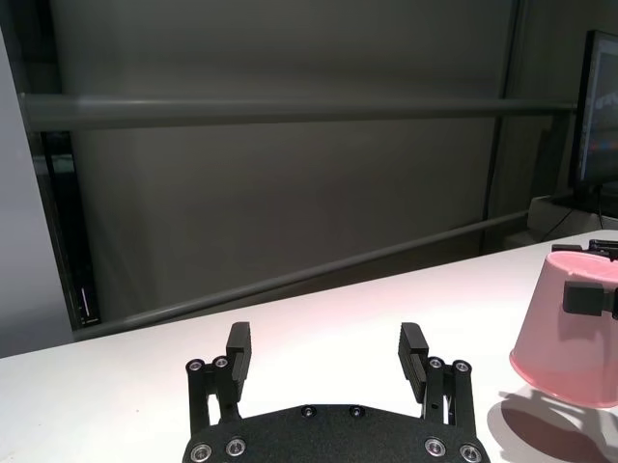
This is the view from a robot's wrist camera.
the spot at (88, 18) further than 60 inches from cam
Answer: no
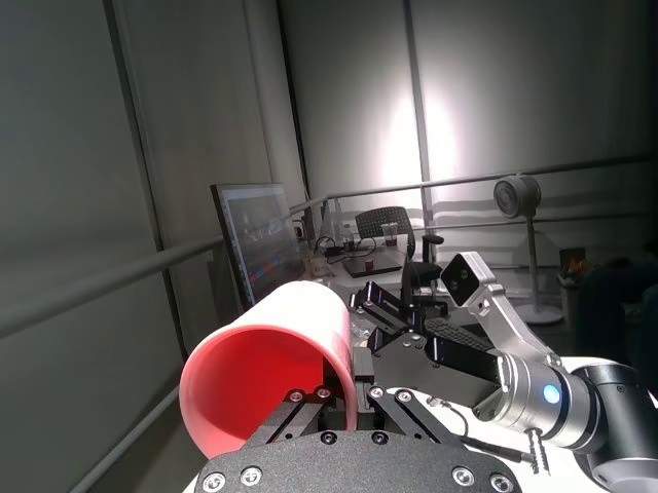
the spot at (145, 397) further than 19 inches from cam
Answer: yes
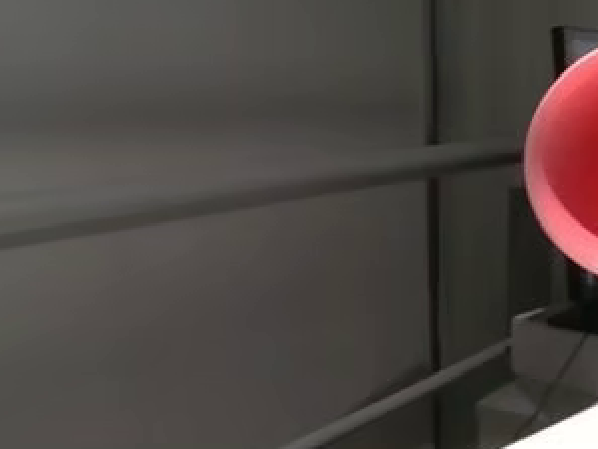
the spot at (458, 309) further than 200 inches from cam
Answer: no
